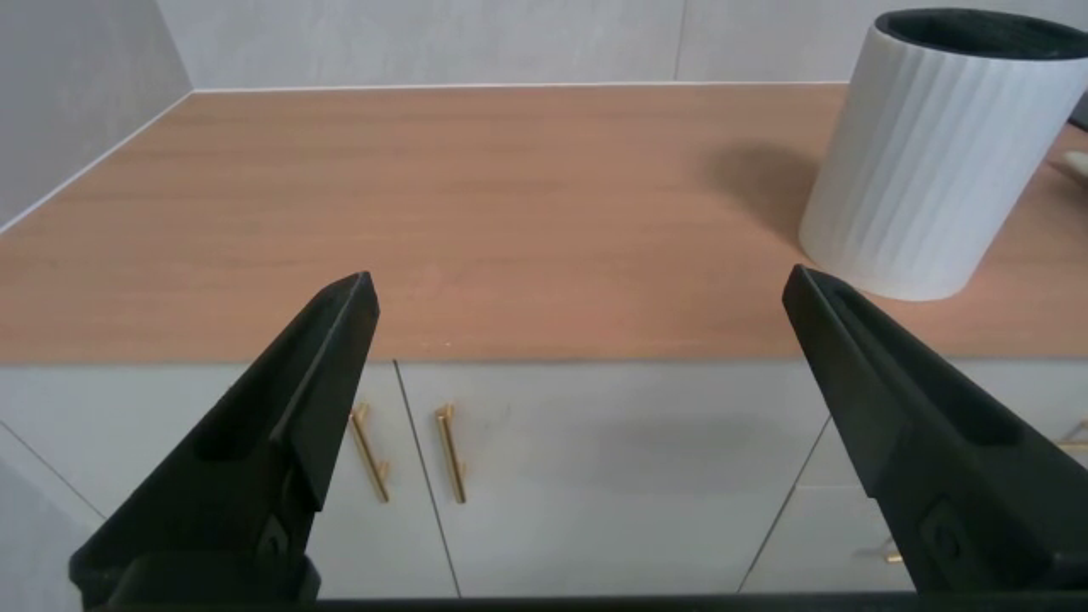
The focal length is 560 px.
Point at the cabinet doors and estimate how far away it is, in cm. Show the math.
Location: (594, 493)
Edges: (430, 480), (795, 477)
Size in the image = √((795 - 430)² + (480 - 477)²) = 365 px
True size ≈ 38.5 cm
Depth = focal length · true size / size in the image = 560 · 38.5 / 365 = 59.1 cm
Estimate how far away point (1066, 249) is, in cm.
50.7
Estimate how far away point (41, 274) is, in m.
0.51
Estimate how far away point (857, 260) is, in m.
0.46
